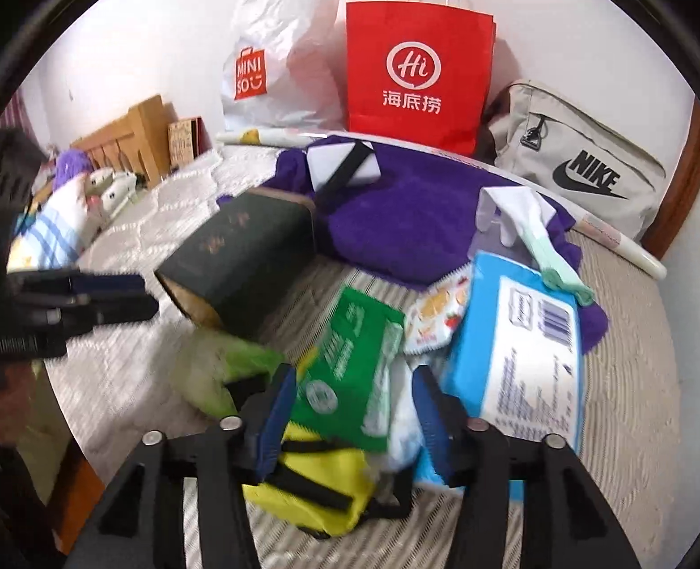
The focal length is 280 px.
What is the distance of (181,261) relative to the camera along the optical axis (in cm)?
17.1

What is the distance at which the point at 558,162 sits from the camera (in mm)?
291

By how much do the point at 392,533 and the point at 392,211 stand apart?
0.300m

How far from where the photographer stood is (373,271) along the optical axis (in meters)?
0.246

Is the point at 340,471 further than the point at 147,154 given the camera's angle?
No

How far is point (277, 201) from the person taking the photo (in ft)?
0.703

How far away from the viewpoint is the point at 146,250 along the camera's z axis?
0.920 ft

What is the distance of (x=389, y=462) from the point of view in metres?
0.113

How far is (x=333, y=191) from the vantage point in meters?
0.297

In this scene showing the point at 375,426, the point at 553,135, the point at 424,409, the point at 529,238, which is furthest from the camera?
the point at 553,135

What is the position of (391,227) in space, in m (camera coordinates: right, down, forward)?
(0.043, -0.059, 0.281)

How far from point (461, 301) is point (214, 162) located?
0.483 metres

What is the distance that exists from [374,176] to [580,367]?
0.291 metres

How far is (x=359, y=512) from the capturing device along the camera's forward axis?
0.115 meters

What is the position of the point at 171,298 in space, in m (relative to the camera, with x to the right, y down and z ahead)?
(-0.149, 0.009, 0.195)

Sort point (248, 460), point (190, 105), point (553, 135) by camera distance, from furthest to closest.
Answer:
point (190, 105) > point (553, 135) > point (248, 460)

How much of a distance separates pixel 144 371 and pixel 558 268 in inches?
13.51

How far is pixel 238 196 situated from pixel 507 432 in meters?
0.260

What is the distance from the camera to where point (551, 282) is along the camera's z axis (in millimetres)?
156

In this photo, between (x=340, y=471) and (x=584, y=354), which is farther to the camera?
(x=584, y=354)

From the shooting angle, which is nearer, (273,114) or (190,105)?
(273,114)

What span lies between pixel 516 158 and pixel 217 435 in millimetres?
463

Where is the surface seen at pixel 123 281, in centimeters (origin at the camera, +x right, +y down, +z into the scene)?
(-16.4, -0.5, 14.9)
